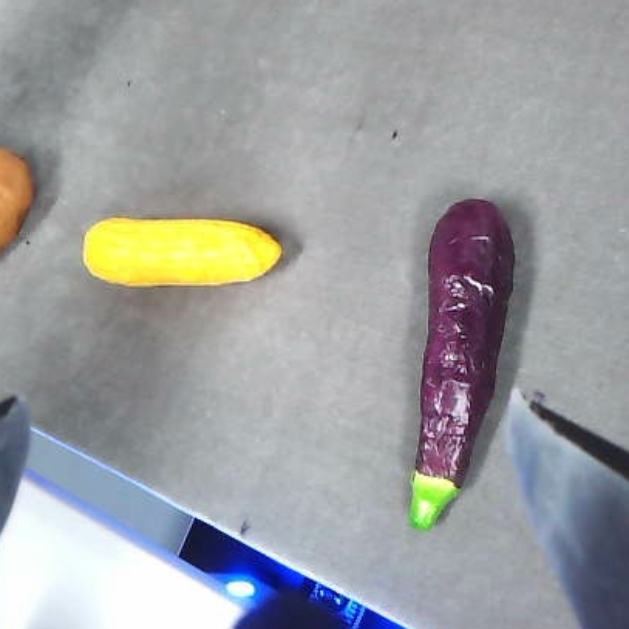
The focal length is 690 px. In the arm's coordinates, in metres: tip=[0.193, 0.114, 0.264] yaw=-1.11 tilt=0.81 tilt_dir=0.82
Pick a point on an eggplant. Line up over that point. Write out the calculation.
Eggplant: at (465, 336)
Where the gripper would land: (441, 501)
Error right in the picture ≈ 0.020 m
Error up in the picture ≈ 0.075 m
Picture right, in the arm's axes = (cos(yaw), sin(yaw)) = (cos(-1.11), sin(-1.11)) = (0.445, -0.896)
Picture up, in the arm's axes = (-sin(yaw), cos(yaw)) = (0.896, 0.445)
Move = error right × picture right + error up × picture up = 0.020 × (0.445, -0.896) + 0.075 × (0.896, 0.445) = (0.076, 0.015) m
Goal = tip + move = (0.193, 0.114) + (0.076, 0.015) = (0.269, 0.129) m
Distance to move = √(0.076² + 0.015²) = 0.077 m
Already lined up (within 0.02 m)? 0.077 ≥ 0.02, so no
